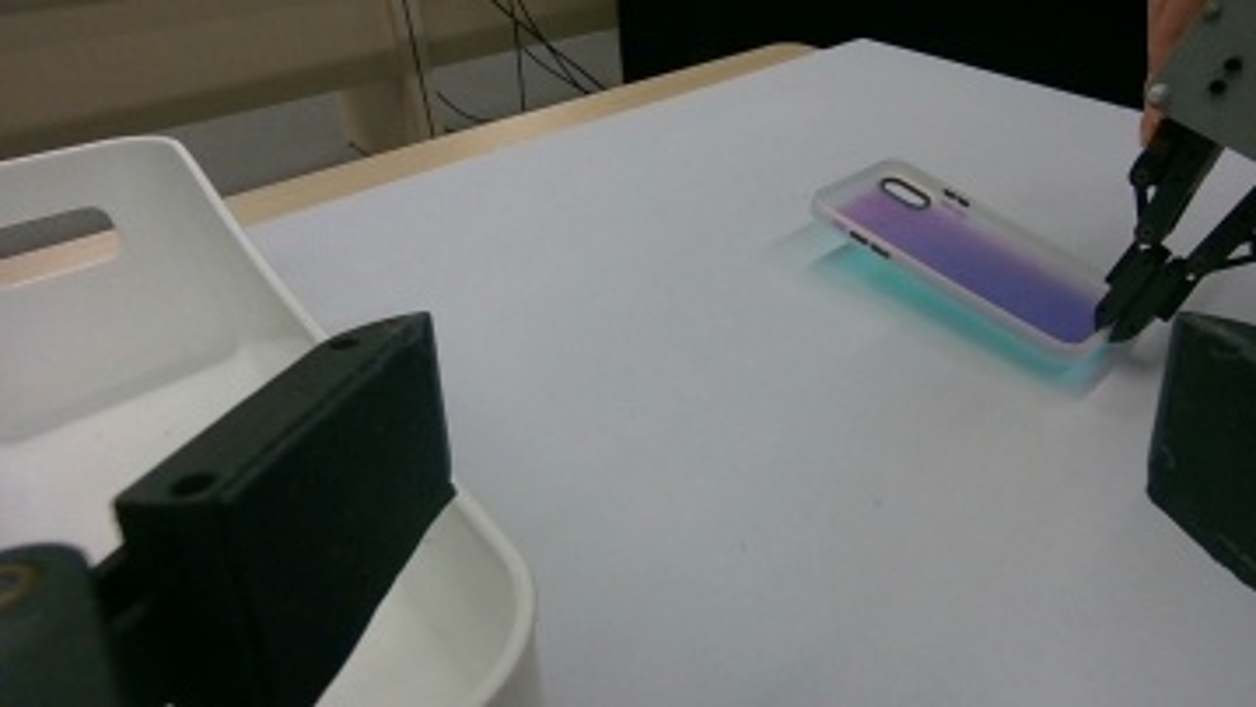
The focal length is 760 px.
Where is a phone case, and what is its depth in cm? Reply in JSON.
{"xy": [893, 208], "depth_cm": 38.0}
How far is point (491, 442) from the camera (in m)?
0.277
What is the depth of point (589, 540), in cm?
24.2
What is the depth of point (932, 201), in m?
0.392
